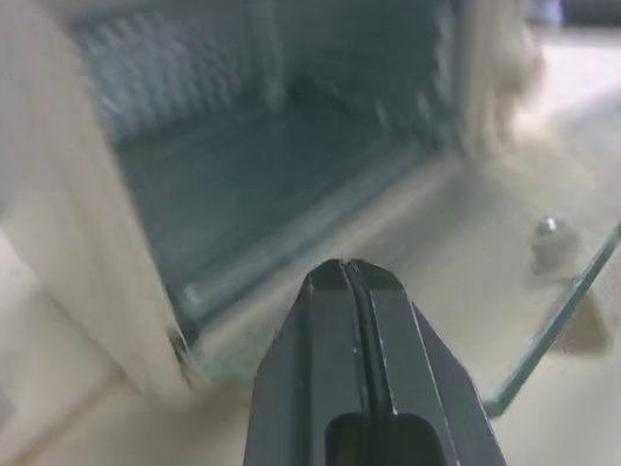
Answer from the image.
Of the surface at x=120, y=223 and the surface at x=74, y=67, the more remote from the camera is the surface at x=120, y=223.
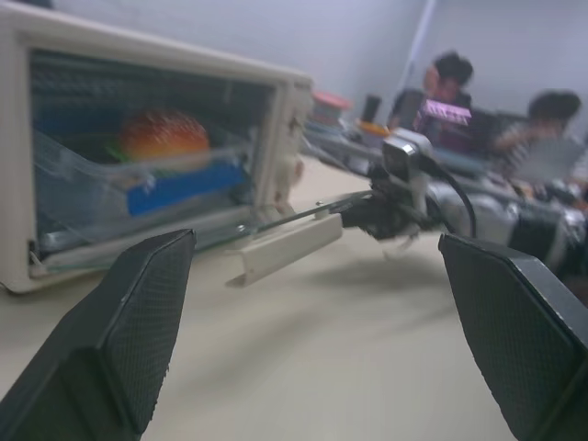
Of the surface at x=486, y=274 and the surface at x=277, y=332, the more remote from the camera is the surface at x=277, y=332.
